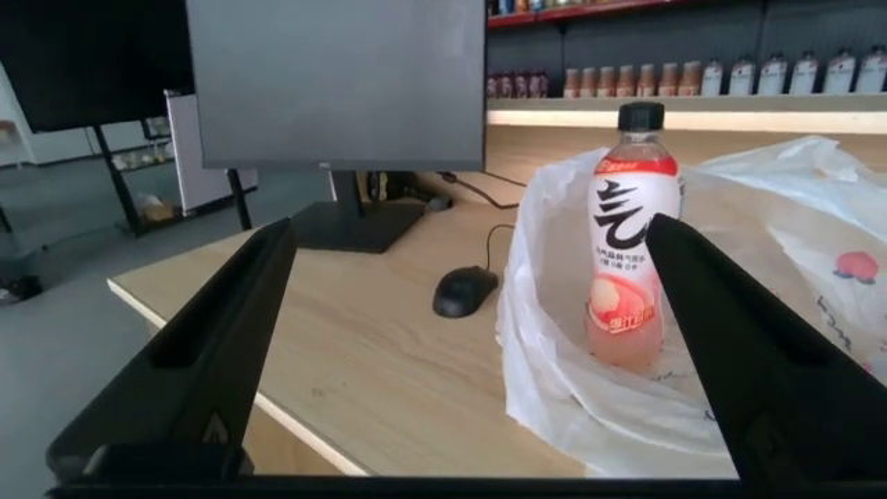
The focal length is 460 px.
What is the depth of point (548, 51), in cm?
203.2
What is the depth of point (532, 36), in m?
2.036
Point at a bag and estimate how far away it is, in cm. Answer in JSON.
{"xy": [783, 201], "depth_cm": 38.0}
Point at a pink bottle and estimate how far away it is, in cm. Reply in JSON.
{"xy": [635, 185], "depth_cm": 32.0}
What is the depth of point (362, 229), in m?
0.719
